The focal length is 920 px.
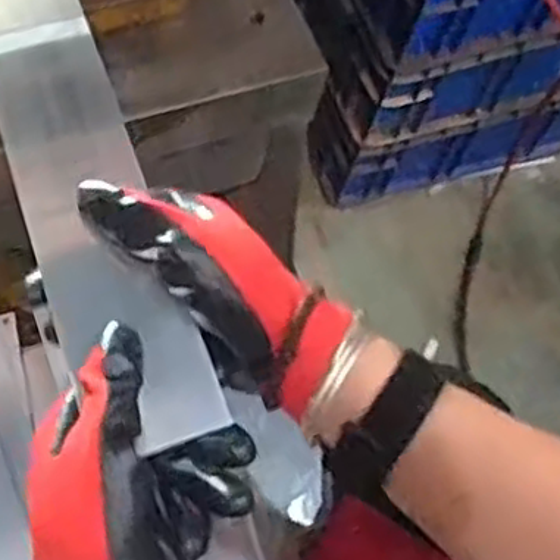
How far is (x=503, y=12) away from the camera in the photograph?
3.201 feet

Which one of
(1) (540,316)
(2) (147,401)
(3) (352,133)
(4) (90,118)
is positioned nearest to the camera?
(2) (147,401)

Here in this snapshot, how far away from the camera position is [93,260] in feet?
1.426

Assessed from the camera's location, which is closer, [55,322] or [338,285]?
[55,322]

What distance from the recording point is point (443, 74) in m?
1.061

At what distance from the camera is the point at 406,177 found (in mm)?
1341

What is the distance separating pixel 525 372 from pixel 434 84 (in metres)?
0.431

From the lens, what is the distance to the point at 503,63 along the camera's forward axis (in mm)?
1100

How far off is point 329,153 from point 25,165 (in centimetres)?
86.0

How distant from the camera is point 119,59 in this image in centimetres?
56.3

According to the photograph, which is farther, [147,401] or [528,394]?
[528,394]

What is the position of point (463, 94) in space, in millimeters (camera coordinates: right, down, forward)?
(228, -231, 1135)

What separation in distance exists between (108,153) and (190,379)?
0.403ft

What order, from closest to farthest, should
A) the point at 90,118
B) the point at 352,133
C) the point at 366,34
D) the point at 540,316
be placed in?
the point at 90,118
the point at 366,34
the point at 352,133
the point at 540,316

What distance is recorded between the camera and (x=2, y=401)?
598 millimetres

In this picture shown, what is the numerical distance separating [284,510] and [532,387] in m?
0.749

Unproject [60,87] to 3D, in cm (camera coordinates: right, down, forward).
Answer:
(-11.5, -10.1, 46.6)

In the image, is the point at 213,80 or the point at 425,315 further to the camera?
the point at 425,315

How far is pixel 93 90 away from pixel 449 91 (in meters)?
0.726

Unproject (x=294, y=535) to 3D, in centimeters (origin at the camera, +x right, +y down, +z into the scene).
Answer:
(0.8, 16.0, 61.9)

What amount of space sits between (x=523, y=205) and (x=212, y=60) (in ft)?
2.886

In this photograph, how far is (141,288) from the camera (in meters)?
0.431

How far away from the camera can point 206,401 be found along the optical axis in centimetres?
41.7
